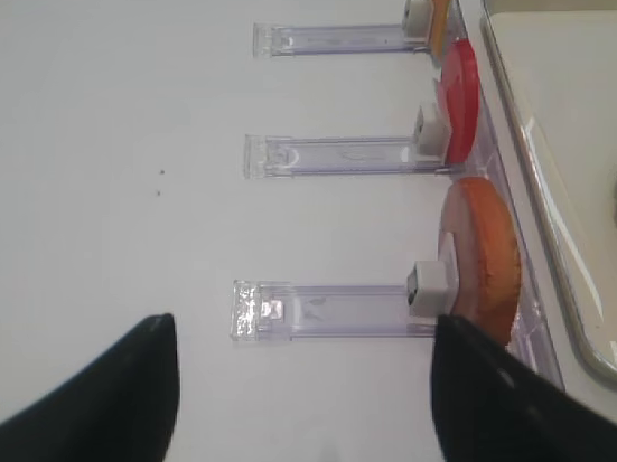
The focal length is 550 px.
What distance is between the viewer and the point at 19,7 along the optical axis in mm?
549

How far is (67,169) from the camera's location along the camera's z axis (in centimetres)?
43.0

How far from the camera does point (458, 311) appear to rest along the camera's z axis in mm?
280

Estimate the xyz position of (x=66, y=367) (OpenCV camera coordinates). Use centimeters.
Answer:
(-14.9, 8.4, 34.2)

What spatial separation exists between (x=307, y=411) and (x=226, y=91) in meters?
0.281

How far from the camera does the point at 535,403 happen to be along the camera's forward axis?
0.083m

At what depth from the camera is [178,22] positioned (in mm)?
526

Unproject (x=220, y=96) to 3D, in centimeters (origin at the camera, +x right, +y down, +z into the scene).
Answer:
(-7.6, -11.6, 46.7)

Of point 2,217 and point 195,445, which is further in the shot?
point 2,217

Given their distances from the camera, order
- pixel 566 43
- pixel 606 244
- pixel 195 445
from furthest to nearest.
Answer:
1. pixel 566 43
2. pixel 606 244
3. pixel 195 445

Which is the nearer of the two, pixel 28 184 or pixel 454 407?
pixel 454 407

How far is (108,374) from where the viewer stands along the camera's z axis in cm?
9.0

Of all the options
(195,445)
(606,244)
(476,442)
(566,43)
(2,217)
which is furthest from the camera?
(566,43)

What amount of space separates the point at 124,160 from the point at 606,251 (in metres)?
0.349

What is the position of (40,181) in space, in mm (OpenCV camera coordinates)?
(-208, -38, 424)

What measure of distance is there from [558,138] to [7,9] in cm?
53.3

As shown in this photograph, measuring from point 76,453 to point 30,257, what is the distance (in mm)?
358

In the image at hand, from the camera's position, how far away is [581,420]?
0.260ft

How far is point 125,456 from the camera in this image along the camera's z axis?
90 mm

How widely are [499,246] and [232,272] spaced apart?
18.5cm

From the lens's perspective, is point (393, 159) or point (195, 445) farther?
point (393, 159)

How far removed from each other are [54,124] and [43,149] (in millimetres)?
27

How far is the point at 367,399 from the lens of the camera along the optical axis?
0.317m
